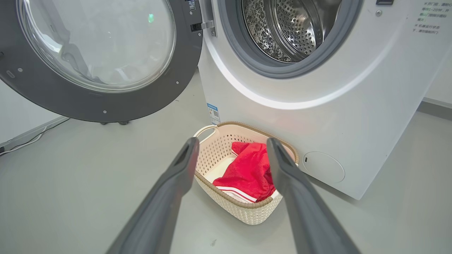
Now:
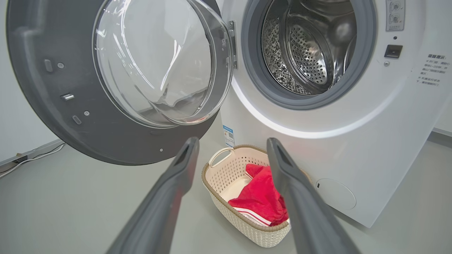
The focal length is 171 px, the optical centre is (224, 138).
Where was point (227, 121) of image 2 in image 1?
[211, 99]
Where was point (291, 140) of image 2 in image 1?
[275, 114]
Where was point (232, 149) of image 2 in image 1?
[216, 127]
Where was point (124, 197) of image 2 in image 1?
[105, 183]
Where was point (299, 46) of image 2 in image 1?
[286, 13]
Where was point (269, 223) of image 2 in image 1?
[254, 200]
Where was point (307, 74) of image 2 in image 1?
[295, 44]
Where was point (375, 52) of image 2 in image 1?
[365, 1]
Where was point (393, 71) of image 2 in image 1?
[386, 21]
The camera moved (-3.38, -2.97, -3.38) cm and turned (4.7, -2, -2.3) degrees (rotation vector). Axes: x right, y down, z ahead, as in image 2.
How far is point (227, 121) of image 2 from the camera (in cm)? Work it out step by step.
In image 1: (211, 99)
Lens distortion: small
Corrected for the turn = (211, 99) rotated by (-4.7, 2, 2.3) degrees = (218, 113)
Shift in x = 218 − 227 = -9 px, too small to triangulate
Depth ≈ 70.0 cm
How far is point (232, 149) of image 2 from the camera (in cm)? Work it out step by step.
In image 1: (216, 127)
Lens distortion: small
Corrected for the turn = (216, 127) rotated by (-4.7, 2, 2.3) degrees = (222, 141)
Shift in x = 222 − 232 = -10 px
Pixels from centre = 222 − 224 = -2 px
Depth = (focal length × move right − pixels from centre × move ahead) ÷ shift = (171 × (-3.38) − (-2) × (-3.38)) ÷ (-10) = (-577.98 − 6.76) ÷ (-10) = -584.74 ÷ (-10) = 58.5 cm
